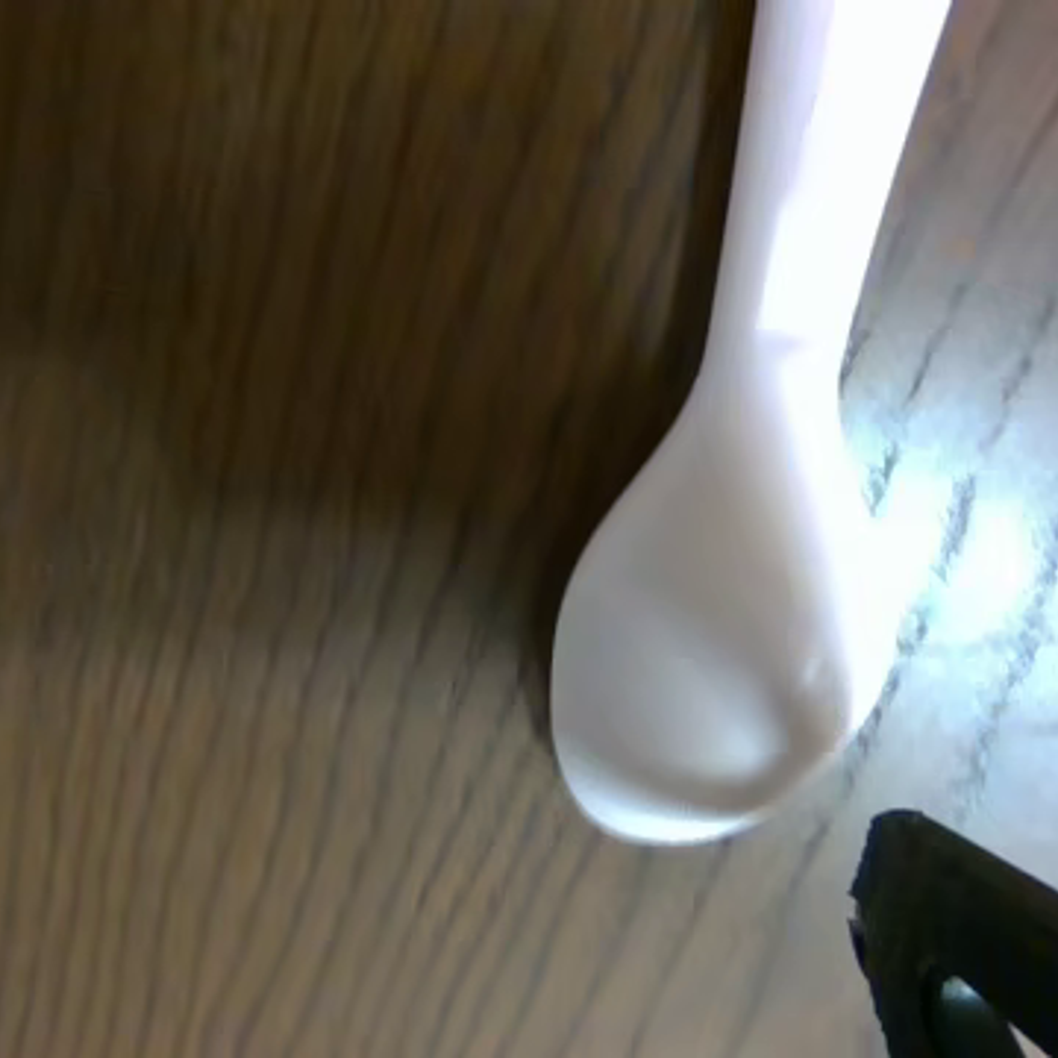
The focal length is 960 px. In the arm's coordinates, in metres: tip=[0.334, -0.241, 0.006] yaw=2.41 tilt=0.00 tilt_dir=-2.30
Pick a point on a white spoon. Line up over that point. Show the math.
White spoon: pixel (736, 601)
Where the gripper would land: (402, 761)
Error right in the picture ≈ 0.034 m
Error up in the picture ≈ 0.024 m
Picture right, in the arm's axes = (cos(yaw), sin(yaw)) = (cos(2.41), sin(2.41)) = (-0.744, 0.668)
Picture up, in the arm's axes = (-sin(yaw), cos(yaw)) = (-0.668, -0.744)
Move = error right × picture right + error up × picture up = 0.034 × (-0.744, 0.668) + 0.024 × (-0.668, -0.744) = (-0.041, 0.005) m
Goal = tip + move = (0.334, -0.241) + (-0.041, 0.005) = (0.293, -0.236) m
Distance to move = √((-0.041)² + 0.005²) = 0.041 m
Already lined up (within 0.02 m)? 0.041 ≥ 0.02, so no
